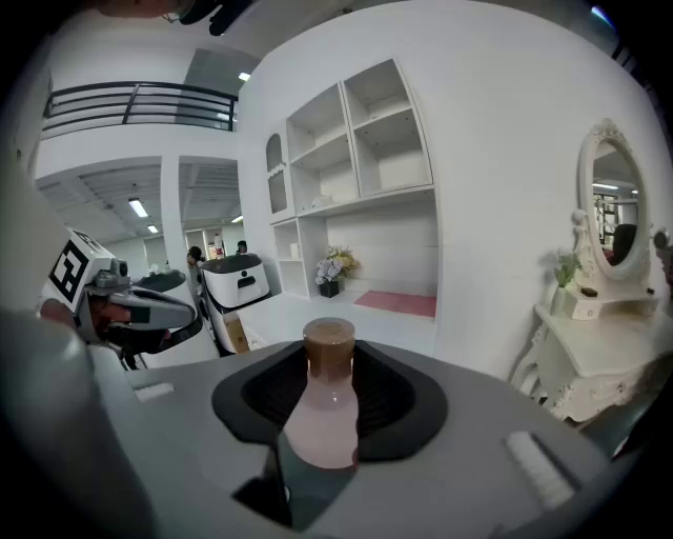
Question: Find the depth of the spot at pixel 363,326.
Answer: roughly 62.1 centimetres

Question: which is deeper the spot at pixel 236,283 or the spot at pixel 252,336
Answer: the spot at pixel 236,283

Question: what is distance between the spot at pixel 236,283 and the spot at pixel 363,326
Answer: roughly 111.2 centimetres

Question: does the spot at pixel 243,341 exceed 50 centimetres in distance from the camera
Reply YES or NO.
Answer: YES

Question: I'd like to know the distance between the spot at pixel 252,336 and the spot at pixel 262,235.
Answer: roughly 117.8 centimetres

